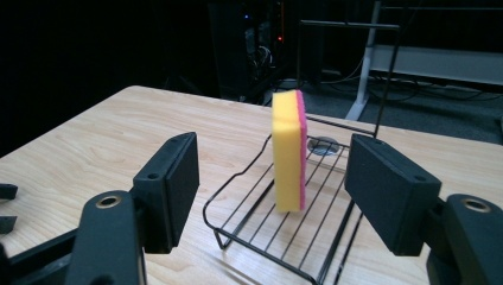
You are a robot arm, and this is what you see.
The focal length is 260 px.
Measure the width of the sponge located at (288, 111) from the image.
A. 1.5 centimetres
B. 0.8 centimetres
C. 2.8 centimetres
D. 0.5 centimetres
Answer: C.
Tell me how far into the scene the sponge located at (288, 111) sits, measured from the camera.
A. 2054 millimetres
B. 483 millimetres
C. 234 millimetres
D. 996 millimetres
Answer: C.
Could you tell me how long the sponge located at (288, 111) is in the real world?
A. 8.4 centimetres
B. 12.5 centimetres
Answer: B.
